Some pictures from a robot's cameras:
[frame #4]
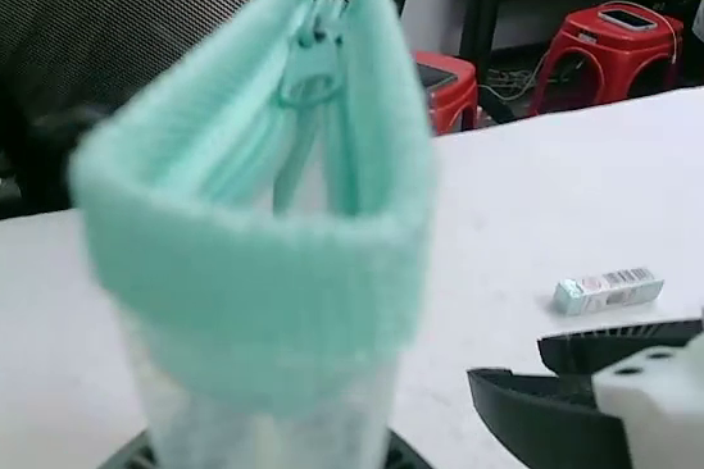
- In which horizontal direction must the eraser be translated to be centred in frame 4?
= left
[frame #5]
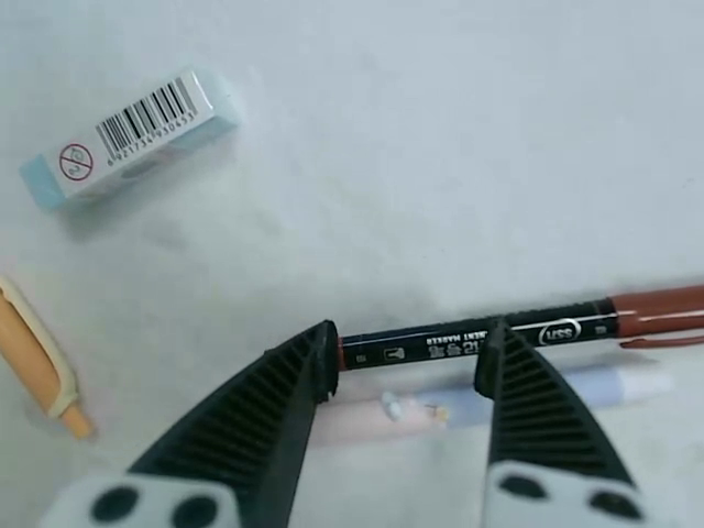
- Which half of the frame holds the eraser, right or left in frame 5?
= left
